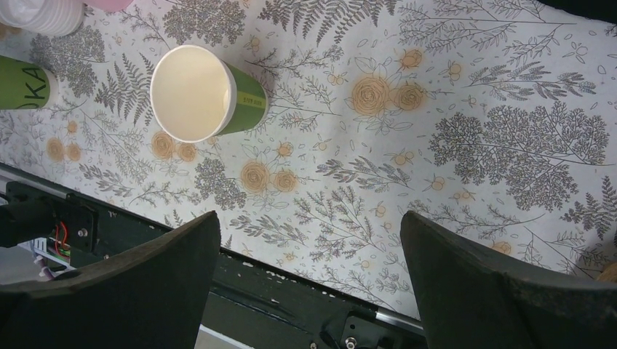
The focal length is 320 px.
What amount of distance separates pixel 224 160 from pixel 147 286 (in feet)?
1.11

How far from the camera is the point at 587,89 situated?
0.942 ft

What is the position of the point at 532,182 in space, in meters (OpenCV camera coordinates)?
(0.220, 0.005, 0.311)

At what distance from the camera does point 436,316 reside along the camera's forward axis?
0.11m

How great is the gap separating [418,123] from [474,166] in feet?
0.24

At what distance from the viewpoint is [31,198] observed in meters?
0.51

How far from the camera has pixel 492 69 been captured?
307 millimetres

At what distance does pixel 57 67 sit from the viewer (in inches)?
18.78

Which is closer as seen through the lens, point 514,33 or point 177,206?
point 514,33

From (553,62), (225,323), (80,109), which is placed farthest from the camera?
(80,109)

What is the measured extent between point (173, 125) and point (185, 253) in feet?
0.75

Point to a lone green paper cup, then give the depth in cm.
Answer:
(196,94), 33.3 cm

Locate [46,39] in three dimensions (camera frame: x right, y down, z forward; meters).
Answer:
(-0.405, -0.212, 0.475)

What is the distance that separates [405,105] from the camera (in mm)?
337

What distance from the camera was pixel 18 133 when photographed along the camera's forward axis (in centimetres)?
52.3

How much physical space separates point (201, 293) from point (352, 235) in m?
0.27

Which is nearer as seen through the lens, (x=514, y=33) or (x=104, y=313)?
(x=104, y=313)

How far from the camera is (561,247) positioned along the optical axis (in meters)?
0.31
